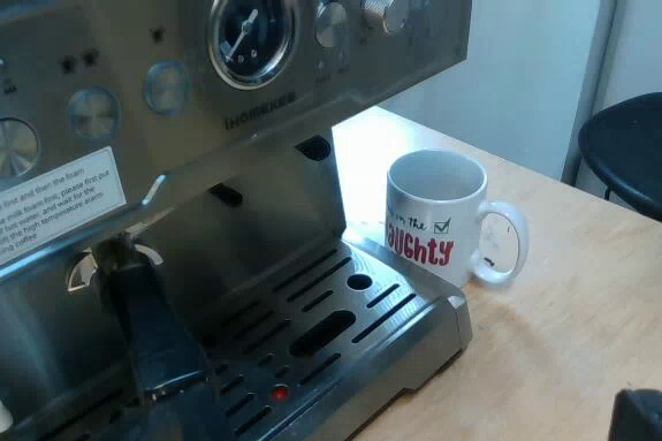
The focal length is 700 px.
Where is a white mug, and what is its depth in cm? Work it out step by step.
Location: (439, 207)
Endpoints: (387, 215), (525, 221)
Span in pixels = sqrt((525 - 387)^2 + (221 - 215)^2) = 138 px
Real span ≈ 10.8 cm
Depth = focal length * real span / span in pixels = 700 * 10.8 / 138 = 54.8 cm
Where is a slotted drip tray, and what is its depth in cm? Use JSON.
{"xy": [282, 339], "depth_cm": 46.4}
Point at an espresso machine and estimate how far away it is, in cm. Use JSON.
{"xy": [198, 382], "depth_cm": 24.8}
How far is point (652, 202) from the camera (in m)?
1.044
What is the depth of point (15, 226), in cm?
23.0
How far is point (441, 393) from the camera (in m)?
0.500
